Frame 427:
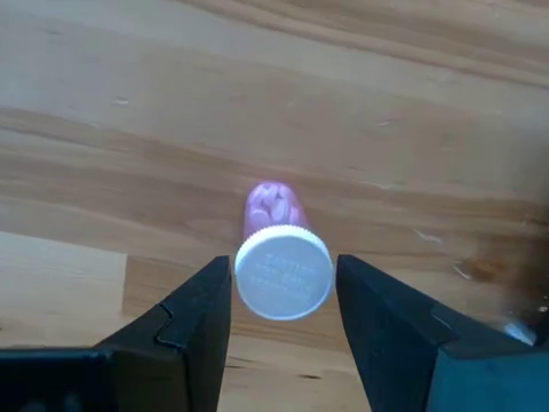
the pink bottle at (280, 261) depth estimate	9.6 centimetres
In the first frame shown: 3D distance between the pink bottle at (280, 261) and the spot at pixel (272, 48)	8.6 centimetres
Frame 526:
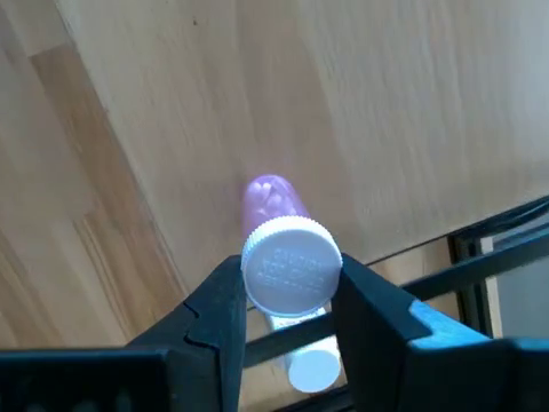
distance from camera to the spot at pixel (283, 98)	14.4 centimetres
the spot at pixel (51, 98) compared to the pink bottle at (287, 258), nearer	the pink bottle at (287, 258)
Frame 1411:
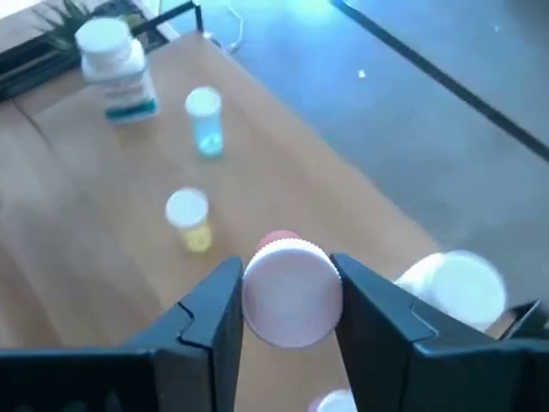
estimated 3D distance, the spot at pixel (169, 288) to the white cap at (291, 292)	20.3 centimetres
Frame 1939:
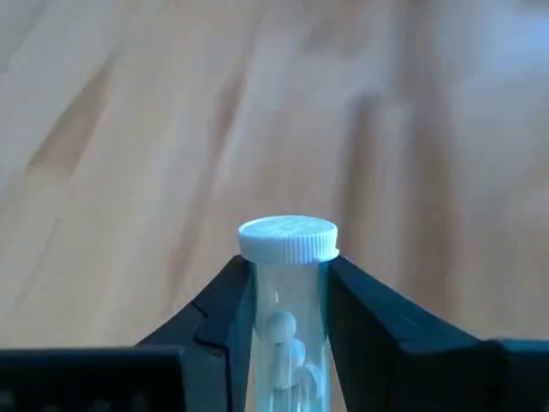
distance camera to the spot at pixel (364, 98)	30.6 centimetres
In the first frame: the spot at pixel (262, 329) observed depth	18.0 centimetres
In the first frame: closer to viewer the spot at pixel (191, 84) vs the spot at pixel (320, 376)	the spot at pixel (191, 84)
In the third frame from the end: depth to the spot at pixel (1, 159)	26.4 centimetres
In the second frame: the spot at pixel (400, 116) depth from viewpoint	15.5 centimetres
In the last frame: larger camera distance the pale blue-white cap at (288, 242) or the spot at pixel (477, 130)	the spot at pixel (477, 130)
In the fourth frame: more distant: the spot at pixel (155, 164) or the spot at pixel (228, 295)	the spot at pixel (155, 164)
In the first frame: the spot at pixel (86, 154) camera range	14.7 centimetres
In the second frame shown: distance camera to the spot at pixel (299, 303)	9.7 centimetres
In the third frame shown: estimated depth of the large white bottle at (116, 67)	28.2 centimetres
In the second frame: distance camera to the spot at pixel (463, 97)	15.8 centimetres
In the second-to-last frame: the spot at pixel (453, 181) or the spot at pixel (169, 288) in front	the spot at pixel (169, 288)
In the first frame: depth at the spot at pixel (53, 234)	15.6 centimetres
